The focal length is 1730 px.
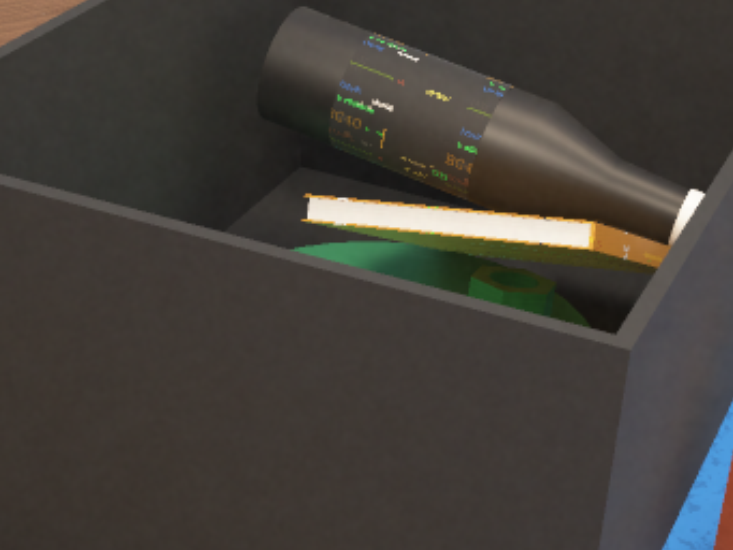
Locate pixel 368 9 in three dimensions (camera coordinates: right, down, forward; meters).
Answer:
(0.001, -0.147, 0.968)

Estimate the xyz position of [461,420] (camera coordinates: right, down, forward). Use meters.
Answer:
(0.031, 0.048, 0.572)

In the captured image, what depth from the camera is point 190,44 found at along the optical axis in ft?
2.82

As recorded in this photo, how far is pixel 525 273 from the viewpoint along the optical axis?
859 millimetres

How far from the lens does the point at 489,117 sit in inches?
32.47

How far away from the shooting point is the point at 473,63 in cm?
95.6

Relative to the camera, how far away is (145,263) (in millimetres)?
598

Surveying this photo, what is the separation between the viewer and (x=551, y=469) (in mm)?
566

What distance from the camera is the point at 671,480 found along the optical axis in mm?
698

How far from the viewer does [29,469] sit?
0.66 meters

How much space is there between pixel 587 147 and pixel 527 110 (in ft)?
0.11

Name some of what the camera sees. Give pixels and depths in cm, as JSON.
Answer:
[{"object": "book", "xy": [493, 230], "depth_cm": 72.6}, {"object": "bottle", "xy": [456, 129], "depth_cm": 82.6}]
